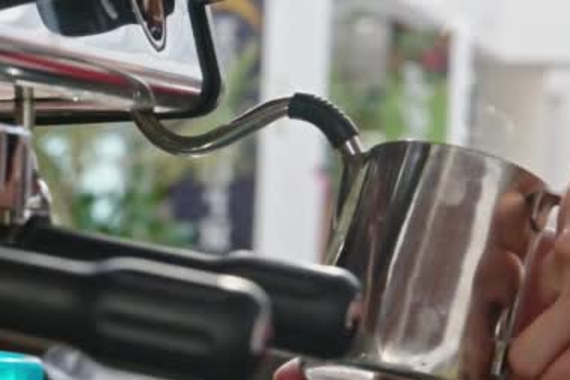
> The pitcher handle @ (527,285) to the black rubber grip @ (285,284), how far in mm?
roughly 259 millimeters
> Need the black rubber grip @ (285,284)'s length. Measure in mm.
Roughly 128 millimeters.
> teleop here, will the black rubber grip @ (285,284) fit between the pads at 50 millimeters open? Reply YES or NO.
YES.
